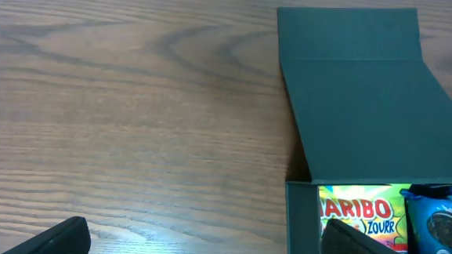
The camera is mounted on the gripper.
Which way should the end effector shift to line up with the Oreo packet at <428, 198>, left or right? Right
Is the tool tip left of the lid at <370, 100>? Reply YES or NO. YES
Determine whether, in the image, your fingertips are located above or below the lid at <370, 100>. Below
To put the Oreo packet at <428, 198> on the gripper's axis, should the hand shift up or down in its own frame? Down
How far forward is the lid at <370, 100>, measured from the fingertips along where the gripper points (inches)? ~9.1 inches
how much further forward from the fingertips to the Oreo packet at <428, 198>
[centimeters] ~16.1 centimeters
